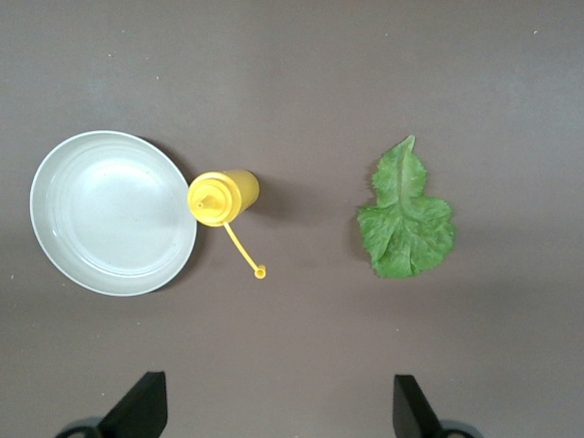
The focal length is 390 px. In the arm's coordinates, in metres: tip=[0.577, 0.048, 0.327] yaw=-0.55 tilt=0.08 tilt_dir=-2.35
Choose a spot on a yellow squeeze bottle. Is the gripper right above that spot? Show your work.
Yellow squeeze bottle: pixel (220, 195)
Going straight down, the gripper lands at: (302, 240)
Error right in the image ≈ -0.063 m
Error up in the image ≈ 0.067 m
Image right, in the arm's axes = (cos(yaw), sin(yaw)) = (cos(-0.55), sin(-0.55)) = (0.853, -0.523)
Image up, in the arm's axes = (-sin(yaw), cos(yaw)) = (0.523, 0.853)
Move = error right × image right + error up × image up = -0.063 × (0.853, -0.523) + 0.067 × (0.523, 0.853) = (-0.019, 0.090) m
Goal = tip + move = (0.577, 0.048) + (-0.019, 0.090) = (0.558, 0.138) m
Length of the move = √((-0.019)² + 0.090²) = 0.092 m
Lined up (within 0.02 m)? 0.092 ≥ 0.02, so no
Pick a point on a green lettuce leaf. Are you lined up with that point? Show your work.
Green lettuce leaf: pixel (408, 230)
Going straight down, the gripper lands at: (302, 240)
Error right in the image ≈ 0.129 m
Error up in the image ≈ 0.013 m
Image right, in the arm's axes = (cos(yaw), sin(yaw)) = (cos(-0.55), sin(-0.55)) = (0.853, -0.523)
Image up, in the arm's axes = (-sin(yaw), cos(yaw)) = (0.523, 0.853)
Move = error right × image right + error up × image up = 0.129 × (0.853, -0.523) + 0.013 × (0.523, 0.853) = (0.117, -0.056) m
Goal = tip + move = (0.577, 0.048) + (0.117, -0.056) = (0.694, -0.008) m
Length of the move = √(0.117² + (-0.056)²) = 0.130 m
Lined up (within 0.02 m)? 0.130 ≥ 0.02, so no
